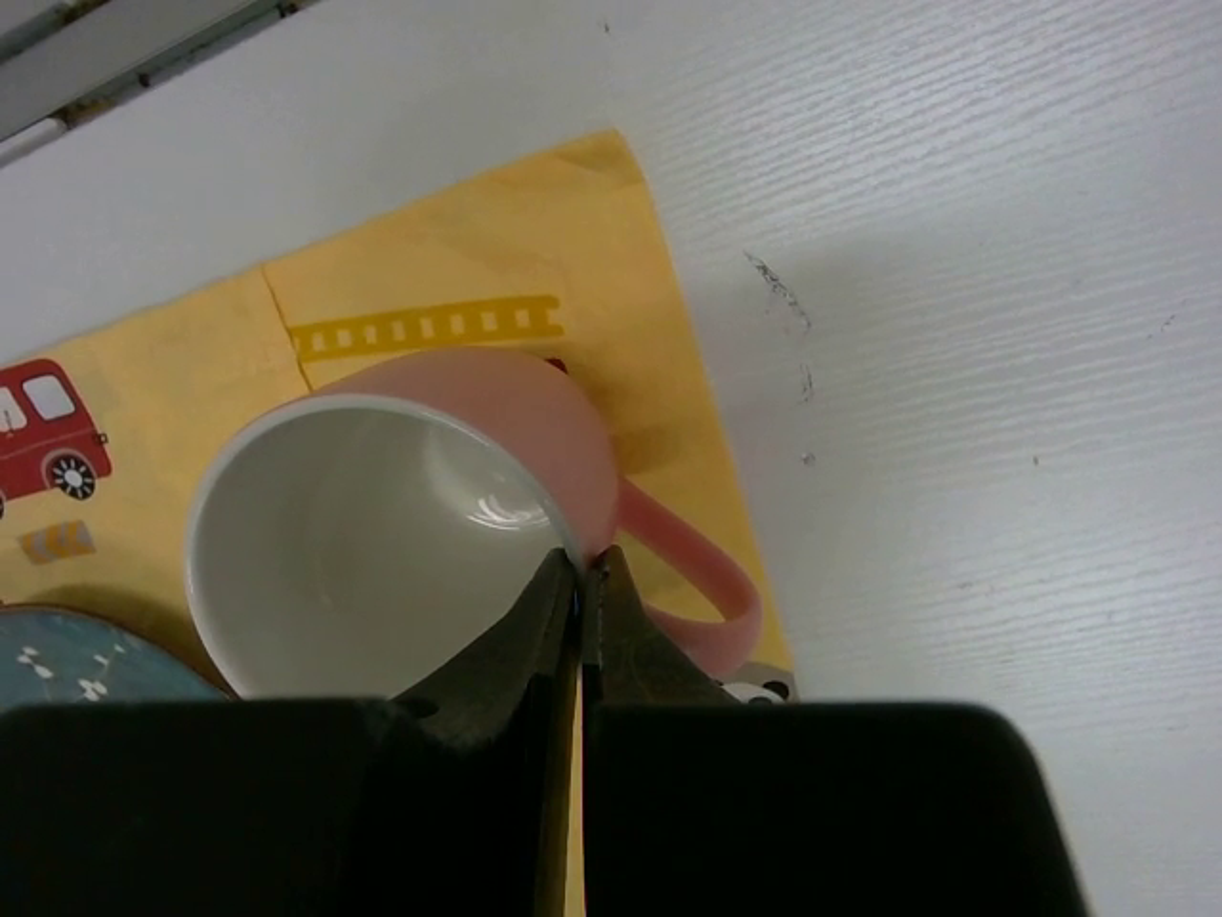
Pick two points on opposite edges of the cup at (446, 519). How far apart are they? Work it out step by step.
Physical span ≈ 12.1 cm
Edges: (187, 535), (661, 507)
Span in the image = √((661 - 187)² + (535 - 507)²) = 475 px
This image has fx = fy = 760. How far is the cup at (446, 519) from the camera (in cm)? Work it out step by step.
Distance from the camera = focal length · physical span / span in the image = 760 · 12.1 / 475 = 19.4 cm
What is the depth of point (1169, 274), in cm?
18.5
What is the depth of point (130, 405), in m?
0.279
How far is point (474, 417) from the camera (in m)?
0.141
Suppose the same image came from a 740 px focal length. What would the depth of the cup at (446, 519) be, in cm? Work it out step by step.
Distance from the camera = focal length · physical span / span in the image = 740 · 12.1 / 475 = 18.9 cm
